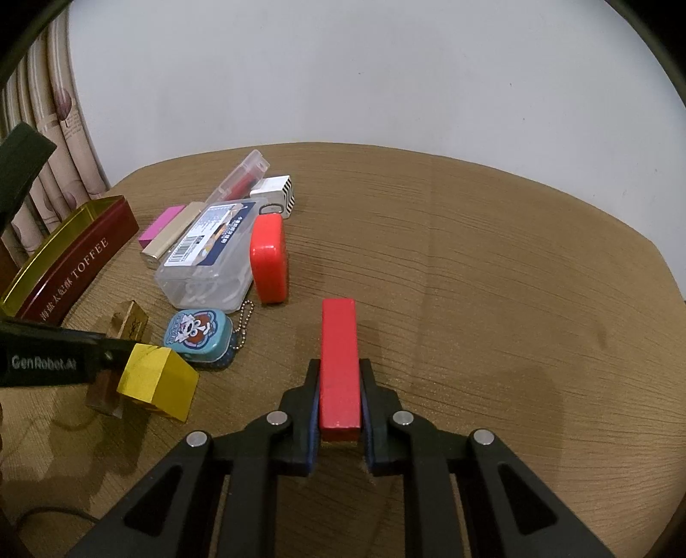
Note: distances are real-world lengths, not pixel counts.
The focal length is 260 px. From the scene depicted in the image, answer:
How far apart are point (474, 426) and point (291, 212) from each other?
0.718ft

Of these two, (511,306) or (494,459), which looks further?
(511,306)

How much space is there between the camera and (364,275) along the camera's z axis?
0.175 meters

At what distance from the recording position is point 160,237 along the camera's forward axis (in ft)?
0.675

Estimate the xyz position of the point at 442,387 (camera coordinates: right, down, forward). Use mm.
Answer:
(51, 50, 120)

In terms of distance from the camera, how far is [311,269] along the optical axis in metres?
0.182

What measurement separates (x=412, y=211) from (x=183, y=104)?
20.11 inches

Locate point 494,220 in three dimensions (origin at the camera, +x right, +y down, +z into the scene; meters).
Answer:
(0.143, -0.064, 0.210)

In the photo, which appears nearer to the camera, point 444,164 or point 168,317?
point 168,317

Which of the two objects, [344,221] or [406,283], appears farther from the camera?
[344,221]

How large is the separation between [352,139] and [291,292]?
296 mm

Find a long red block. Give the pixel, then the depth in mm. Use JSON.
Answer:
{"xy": [340, 365], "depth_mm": 97}

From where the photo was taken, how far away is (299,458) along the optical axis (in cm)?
6.1

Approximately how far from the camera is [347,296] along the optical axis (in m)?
0.164

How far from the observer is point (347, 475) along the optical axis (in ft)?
0.315

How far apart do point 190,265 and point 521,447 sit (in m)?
0.213

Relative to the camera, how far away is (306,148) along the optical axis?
1.171ft

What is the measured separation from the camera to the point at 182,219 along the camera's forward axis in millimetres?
222
